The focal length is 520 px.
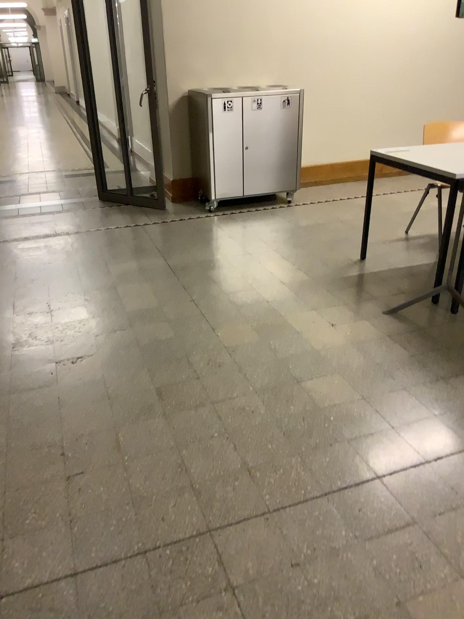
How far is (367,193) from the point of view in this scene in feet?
11.3

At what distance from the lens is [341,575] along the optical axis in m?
1.43

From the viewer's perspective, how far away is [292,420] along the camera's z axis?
204 cm

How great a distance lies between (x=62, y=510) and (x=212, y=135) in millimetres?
3457

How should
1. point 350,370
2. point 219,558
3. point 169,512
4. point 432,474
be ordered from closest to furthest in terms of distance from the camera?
1. point 219,558
2. point 169,512
3. point 432,474
4. point 350,370

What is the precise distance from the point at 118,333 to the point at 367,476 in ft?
4.87

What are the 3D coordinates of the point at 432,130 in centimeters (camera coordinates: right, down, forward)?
(150, -128, 384)

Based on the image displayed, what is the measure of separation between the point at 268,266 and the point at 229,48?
2574 millimetres

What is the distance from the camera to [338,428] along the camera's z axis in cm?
199

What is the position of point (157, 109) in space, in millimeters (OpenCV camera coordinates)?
(-690, -1810, 4828)

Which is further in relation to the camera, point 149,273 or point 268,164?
point 268,164

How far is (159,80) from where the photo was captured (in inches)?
185

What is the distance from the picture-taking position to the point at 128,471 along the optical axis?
1815mm

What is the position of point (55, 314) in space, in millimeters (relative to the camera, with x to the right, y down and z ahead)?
(-996, 66, 2934)

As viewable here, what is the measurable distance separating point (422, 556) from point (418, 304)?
5.53 ft

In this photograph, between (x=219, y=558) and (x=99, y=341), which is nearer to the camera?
(x=219, y=558)

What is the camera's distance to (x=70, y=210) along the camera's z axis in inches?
190

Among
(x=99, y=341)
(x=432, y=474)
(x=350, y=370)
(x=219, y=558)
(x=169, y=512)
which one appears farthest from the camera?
(x=99, y=341)

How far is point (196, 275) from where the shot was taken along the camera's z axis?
3.36 metres

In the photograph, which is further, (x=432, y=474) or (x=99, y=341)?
(x=99, y=341)

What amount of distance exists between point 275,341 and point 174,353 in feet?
1.66

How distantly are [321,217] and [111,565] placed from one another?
140 inches

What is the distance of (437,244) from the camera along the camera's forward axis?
118 inches
